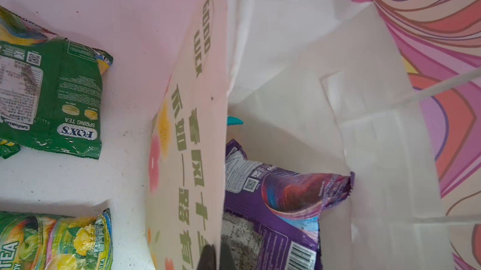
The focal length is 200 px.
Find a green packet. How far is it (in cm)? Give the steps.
Location: (43, 71)
Opposite edges: (28, 146), (57, 35)
Apparent size = √((57 - 28)² + (146 - 35)²) = 115 px
True size ≈ 13.4 cm
Depth = focal length × true size / apparent size = 200 × 13.4 / 115 = 23.3 cm
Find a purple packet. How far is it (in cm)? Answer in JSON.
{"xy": [275, 202], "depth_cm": 16.2}
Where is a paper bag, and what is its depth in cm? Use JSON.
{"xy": [285, 47], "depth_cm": 15.3}
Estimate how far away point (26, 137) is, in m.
0.236
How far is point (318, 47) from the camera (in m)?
0.149
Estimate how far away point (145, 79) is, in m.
0.338
